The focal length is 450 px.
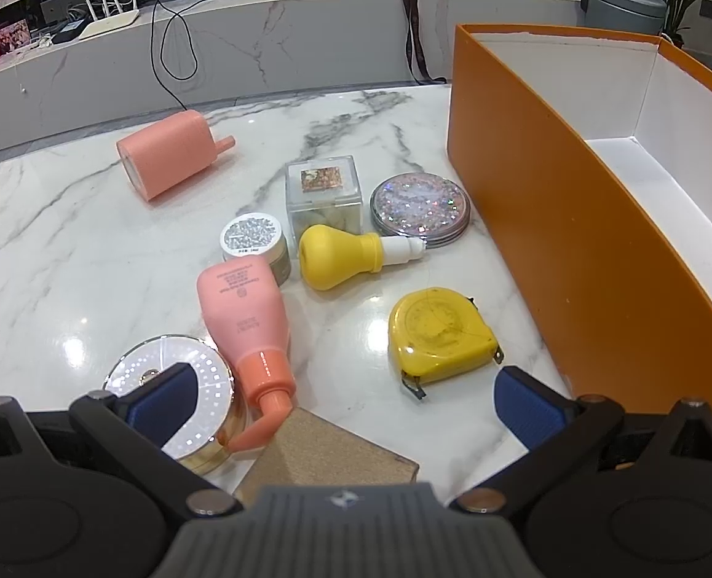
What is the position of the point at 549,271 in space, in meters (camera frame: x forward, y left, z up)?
(0.236, -0.105, 0.008)

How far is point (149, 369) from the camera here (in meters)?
0.222

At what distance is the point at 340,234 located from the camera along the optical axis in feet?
0.887

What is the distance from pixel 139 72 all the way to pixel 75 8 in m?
0.415

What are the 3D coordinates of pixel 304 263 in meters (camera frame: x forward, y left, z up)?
(0.273, 0.030, 0.015)

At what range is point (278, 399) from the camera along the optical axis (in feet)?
0.695

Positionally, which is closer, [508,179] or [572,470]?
[572,470]

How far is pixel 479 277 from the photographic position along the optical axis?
29.0 centimetres

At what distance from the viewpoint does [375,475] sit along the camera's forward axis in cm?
16.8

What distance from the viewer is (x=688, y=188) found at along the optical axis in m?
0.332

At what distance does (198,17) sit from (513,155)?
4.018 feet

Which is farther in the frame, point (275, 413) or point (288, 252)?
point (288, 252)

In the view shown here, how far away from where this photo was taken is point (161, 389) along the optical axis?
108mm

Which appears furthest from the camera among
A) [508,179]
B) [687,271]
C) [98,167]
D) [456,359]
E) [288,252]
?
[98,167]

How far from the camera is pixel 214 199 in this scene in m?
0.356

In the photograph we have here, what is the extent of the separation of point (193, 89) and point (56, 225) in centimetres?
111.1

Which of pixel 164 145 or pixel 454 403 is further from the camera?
pixel 164 145

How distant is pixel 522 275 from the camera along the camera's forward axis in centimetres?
27.1

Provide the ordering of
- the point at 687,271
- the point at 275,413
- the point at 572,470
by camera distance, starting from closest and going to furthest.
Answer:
the point at 572,470 → the point at 687,271 → the point at 275,413

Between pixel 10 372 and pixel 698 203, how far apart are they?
569 mm

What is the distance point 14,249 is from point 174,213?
16.5 cm

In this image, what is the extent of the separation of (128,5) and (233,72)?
46.7 centimetres

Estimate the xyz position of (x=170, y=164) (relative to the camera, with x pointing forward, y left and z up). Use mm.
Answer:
(334, 147, 97)
